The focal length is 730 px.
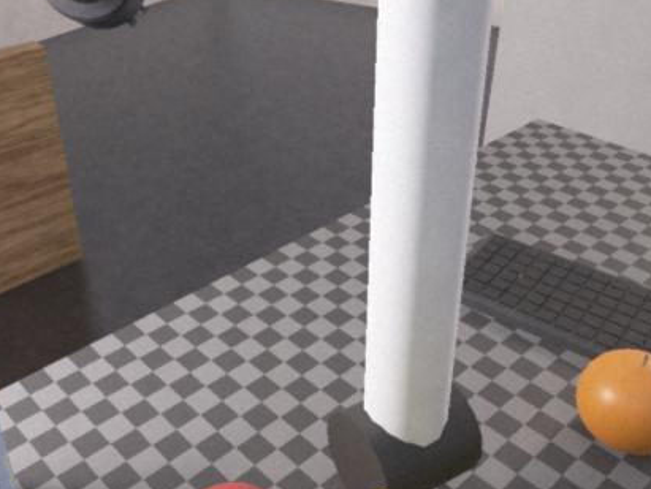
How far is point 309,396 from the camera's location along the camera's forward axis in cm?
64.1

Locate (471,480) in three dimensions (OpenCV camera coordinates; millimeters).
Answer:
(111, 180, 572)

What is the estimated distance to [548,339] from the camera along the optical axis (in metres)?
0.707

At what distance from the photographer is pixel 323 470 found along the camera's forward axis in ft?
1.886

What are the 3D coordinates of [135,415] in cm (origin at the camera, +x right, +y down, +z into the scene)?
(-16.1, 14.5, 61.6)

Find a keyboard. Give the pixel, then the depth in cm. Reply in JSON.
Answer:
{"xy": [643, 318], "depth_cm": 71.6}

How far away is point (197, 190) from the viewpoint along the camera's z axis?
2231mm

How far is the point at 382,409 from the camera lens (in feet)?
1.412

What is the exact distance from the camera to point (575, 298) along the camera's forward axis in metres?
0.741

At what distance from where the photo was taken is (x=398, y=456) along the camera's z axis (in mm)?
431

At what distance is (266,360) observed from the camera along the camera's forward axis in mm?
678
